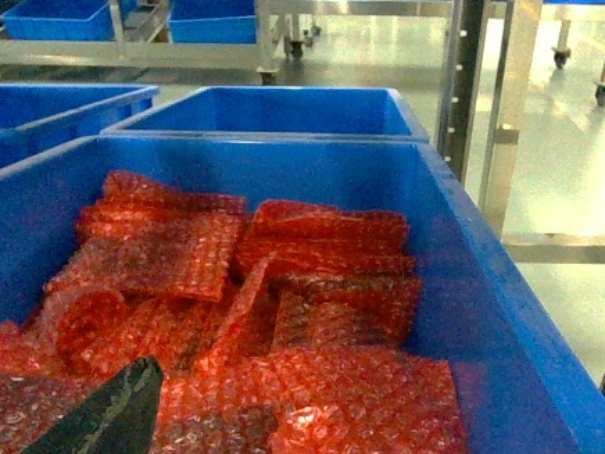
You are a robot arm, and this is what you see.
(1) How far away from the viewer does pixel x=353, y=296 sit in centimeters? Roughly is fine.
Solution: 45cm
(2) Give the 3D distance separating pixel x=353, y=296 and pixel x=219, y=207. Use centimeters. Roughly is fine.
Solution: 16cm
(3) What's the distance from my viewpoint to pixel x=464, y=65 in centimeters? Roughly is fine.
Solution: 80cm
(4) How far apart, point to point, are pixel x=396, y=265 and pixel x=464, y=65 in centimeters? Roughly is fine.
Solution: 45cm
